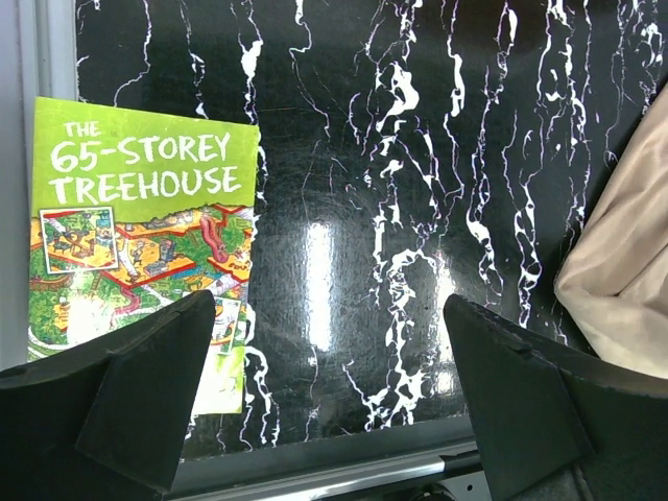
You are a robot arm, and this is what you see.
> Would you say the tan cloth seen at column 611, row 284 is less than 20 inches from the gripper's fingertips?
Yes.
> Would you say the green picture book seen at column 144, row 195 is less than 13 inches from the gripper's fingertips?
Yes.
